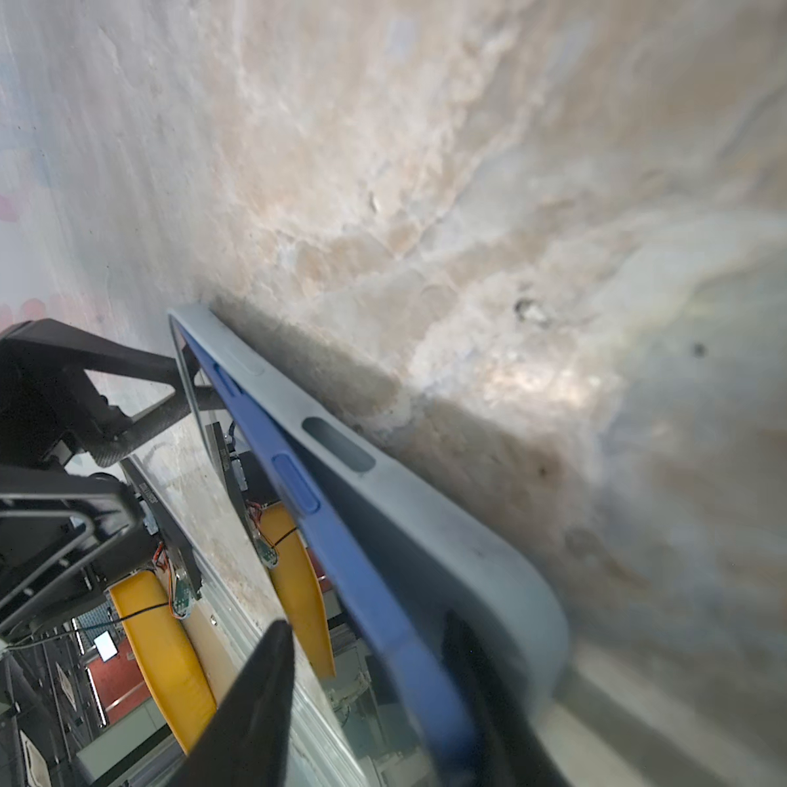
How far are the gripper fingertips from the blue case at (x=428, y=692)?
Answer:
0.04 m.
